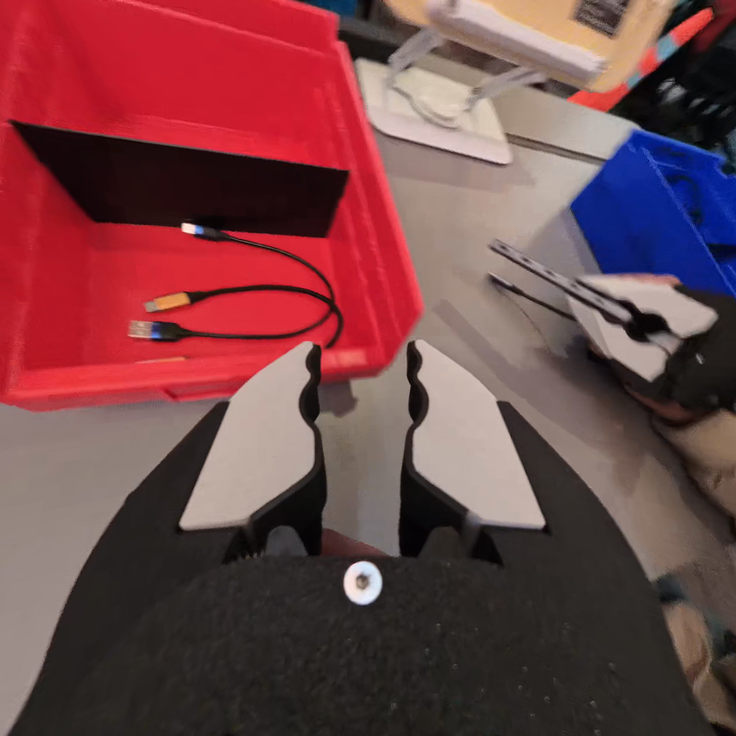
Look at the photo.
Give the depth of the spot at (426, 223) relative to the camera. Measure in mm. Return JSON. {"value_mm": 357}
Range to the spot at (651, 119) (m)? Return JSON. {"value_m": 2.440}
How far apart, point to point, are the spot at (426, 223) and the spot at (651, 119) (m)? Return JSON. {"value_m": 3.505}
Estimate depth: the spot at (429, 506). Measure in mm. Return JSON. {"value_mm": 70}
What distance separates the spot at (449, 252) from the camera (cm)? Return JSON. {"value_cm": 35.3}
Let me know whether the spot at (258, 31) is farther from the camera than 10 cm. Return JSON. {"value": true}
